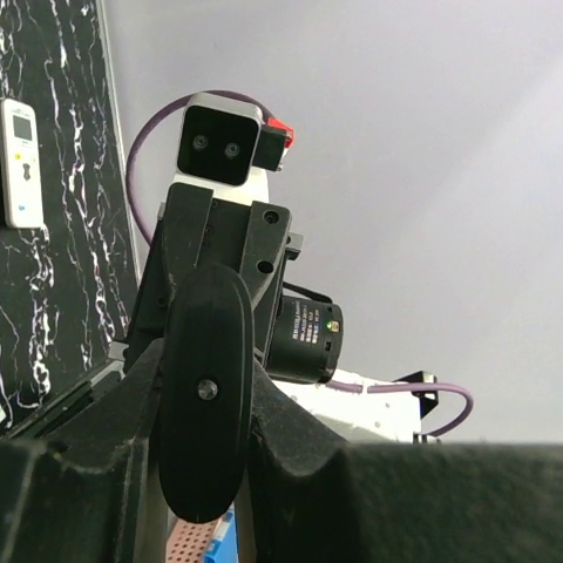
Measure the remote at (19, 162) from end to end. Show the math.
Physical span: about 13.1 cm
Edges: (15, 101), (25, 227)
Apparent span = sqrt((25 - 15)^2 + (227 - 101)^2) = 126 px
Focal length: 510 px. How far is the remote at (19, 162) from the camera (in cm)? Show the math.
Distance = focal length * physical span / apparent span = 510 * 13.1 / 126 = 53.0 cm
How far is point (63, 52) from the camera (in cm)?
65.0
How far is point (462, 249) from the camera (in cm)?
72.4
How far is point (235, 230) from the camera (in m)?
0.260
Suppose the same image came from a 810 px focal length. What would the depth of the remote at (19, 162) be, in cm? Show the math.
Distance = focal length * physical span / apparent span = 810 * 13.1 / 126 = 84.2 cm
